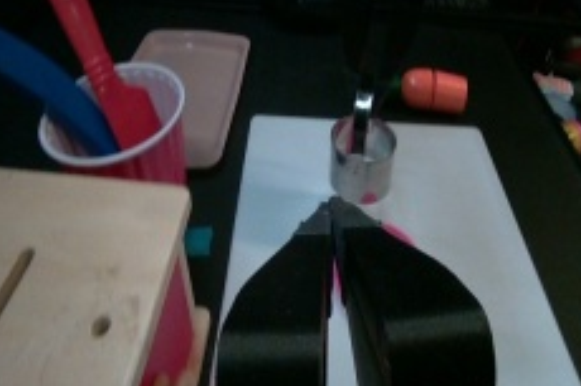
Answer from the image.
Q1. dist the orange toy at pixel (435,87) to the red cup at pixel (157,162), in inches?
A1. About 12.5 inches, straight-line.

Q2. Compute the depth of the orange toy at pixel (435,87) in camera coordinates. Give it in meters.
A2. The depth is 0.458 meters.

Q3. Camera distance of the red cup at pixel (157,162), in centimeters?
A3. I'd say 26.8 centimeters.

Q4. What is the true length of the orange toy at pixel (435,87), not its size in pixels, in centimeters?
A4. Maybe 7.2 centimeters.

